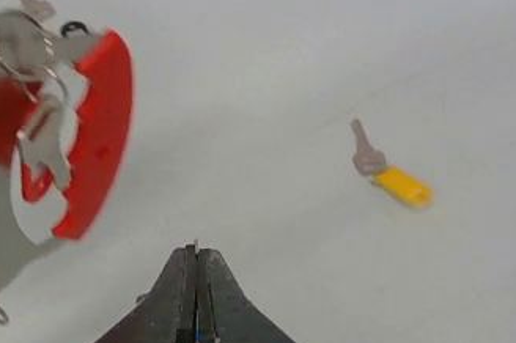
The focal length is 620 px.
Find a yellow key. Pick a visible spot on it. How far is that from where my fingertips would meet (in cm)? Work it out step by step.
Where the fingertips would meet: pixel (197, 262), depth ≈ 14.9 cm
Yellow key: pixel (392, 180), depth ≈ 46.7 cm
Forward = object depth - fingertip depth = 46.7 - 14.9 = 31.8 cm
Right of the fingertips ≈ 14.6 cm
Down from the fingertips ≈ -2.6 cm
Straight-line distance = sqrt(forward^2 + right^2 + down^2) = sqrt(31.8^2 + 14.6^2 + (-2.6)^2) = 35.1 cm
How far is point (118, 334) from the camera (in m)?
0.09
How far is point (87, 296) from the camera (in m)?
0.41
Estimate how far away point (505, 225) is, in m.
0.47
